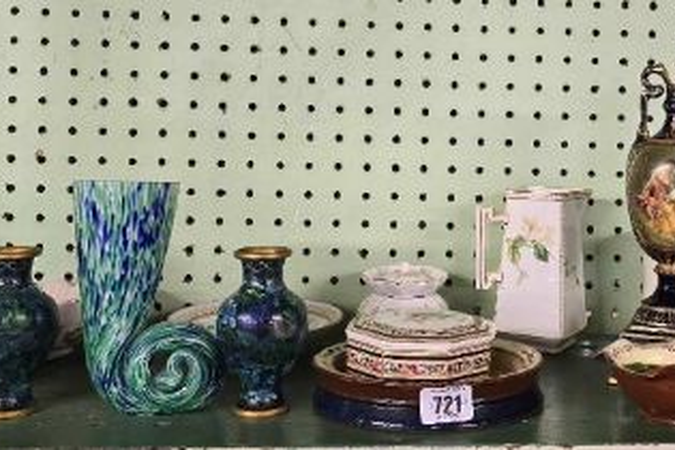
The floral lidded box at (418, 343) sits 109 centimeters from the camera.
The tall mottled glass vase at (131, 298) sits 110 centimeters from the camera.
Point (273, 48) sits 142 centimeters from the camera.
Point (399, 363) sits 109 centimeters from the camera.
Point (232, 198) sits 142 centimeters from the camera.
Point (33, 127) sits 139 centimeters from the camera.
